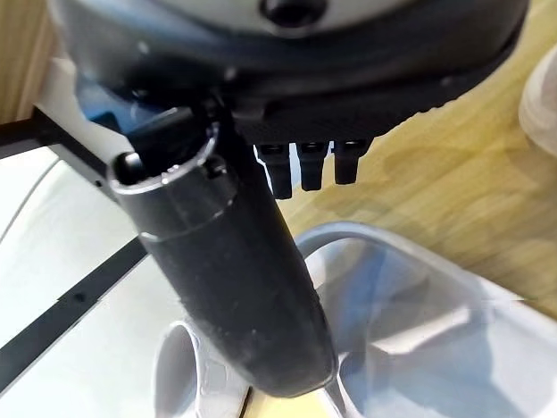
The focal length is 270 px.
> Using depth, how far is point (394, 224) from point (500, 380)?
12.0 centimeters
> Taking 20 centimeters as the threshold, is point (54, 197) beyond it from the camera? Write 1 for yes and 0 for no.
1
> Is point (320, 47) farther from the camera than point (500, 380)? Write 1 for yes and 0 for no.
0
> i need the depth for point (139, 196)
5.3 centimeters
